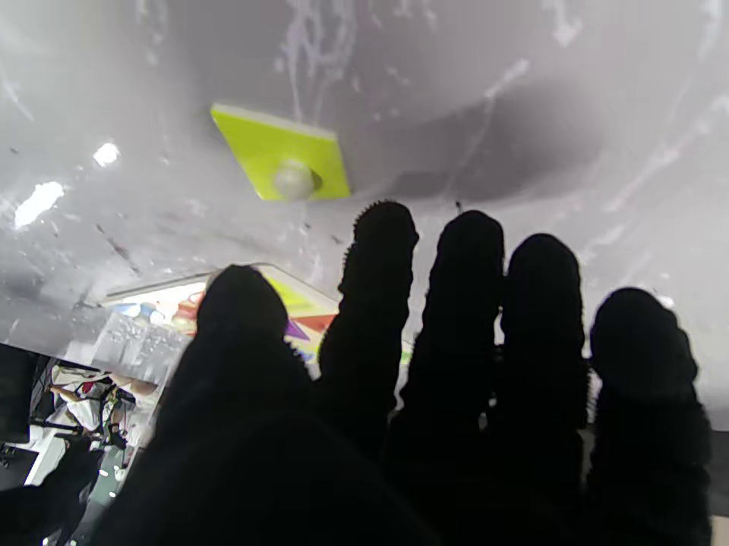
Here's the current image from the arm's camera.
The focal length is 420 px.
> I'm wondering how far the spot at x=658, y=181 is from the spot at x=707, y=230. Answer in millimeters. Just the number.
35
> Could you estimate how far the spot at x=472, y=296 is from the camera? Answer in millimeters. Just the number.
106
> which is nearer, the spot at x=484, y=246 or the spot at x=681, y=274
spot at x=484, y=246
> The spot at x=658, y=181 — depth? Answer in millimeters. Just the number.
120
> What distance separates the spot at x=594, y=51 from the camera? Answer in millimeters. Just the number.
90
